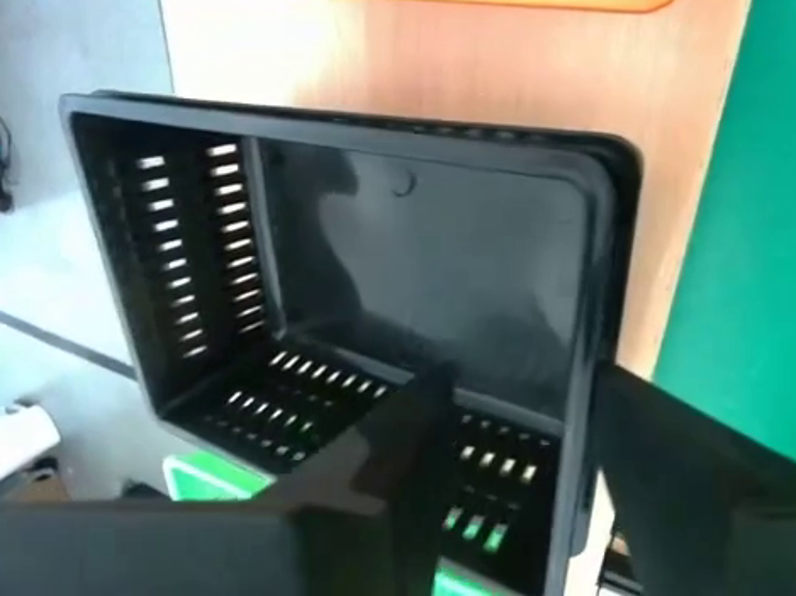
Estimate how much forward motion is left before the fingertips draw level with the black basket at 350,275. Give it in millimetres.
108
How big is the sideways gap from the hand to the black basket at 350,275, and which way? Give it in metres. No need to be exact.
left: 0.06
